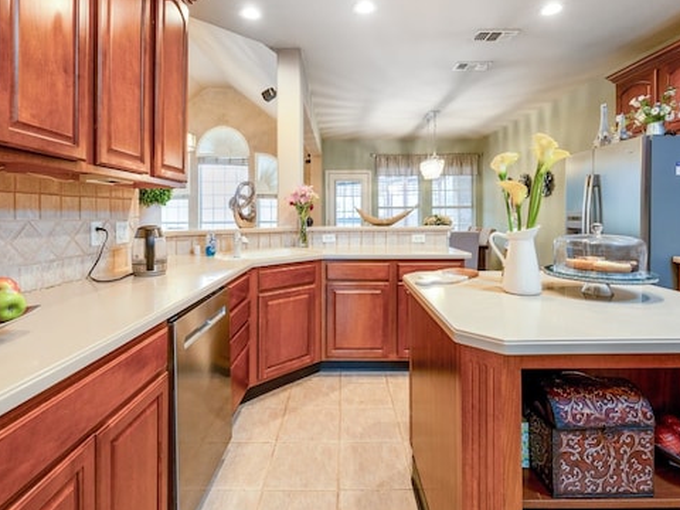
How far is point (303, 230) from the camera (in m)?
3.252
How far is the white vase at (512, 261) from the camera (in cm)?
128.1
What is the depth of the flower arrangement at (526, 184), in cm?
124.6
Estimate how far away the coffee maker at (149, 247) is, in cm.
185.6
